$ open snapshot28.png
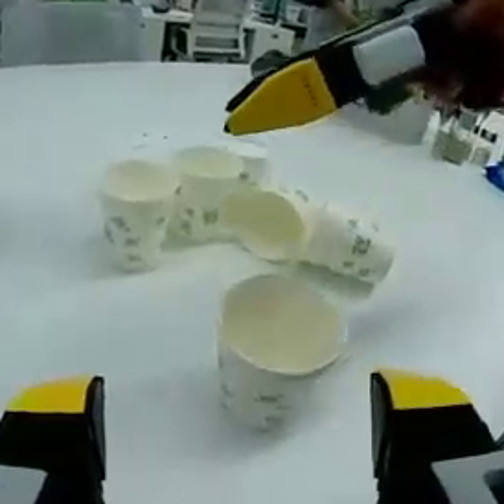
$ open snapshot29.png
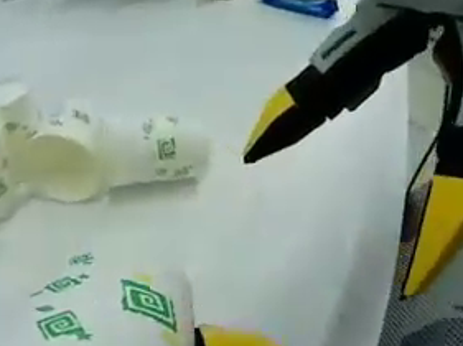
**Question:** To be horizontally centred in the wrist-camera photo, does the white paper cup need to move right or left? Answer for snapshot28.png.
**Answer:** right

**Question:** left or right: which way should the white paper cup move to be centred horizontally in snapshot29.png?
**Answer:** right

